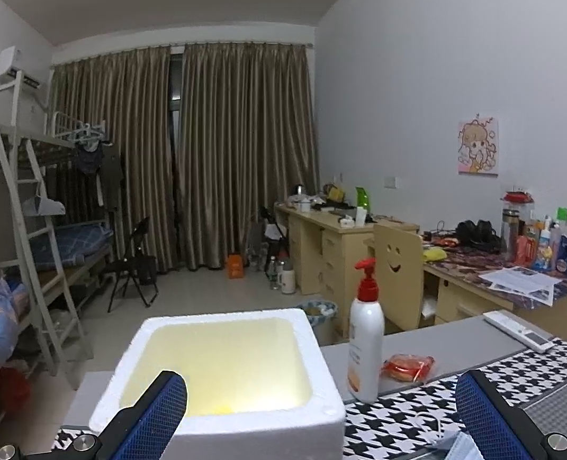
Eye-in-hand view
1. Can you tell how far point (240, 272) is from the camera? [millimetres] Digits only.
3447
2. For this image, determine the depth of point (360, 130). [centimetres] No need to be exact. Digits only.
280
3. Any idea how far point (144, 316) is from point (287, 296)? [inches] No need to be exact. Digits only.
50
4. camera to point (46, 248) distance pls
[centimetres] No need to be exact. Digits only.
251
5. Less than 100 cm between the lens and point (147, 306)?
no
